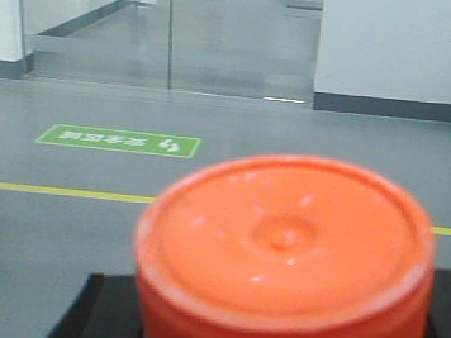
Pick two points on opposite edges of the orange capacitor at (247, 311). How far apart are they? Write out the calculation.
Physical span ≈ 3.8 cm
Edge pixels: (141, 311), (428, 311)
Span in pixels = 428 - 141 = 287 px
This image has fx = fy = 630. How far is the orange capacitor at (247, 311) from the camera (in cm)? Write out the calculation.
Distance = focal length · physical span / span in pixels = 630 · 3.8 / 287 = 8.3 cm
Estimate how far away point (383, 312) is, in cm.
7.6
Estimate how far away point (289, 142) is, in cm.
334.4
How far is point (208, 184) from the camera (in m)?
0.098
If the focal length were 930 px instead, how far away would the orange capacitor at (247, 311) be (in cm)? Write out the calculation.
Distance = focal length · physical span / span in pixels = 930 · 3.8 / 287 = 12.3 cm
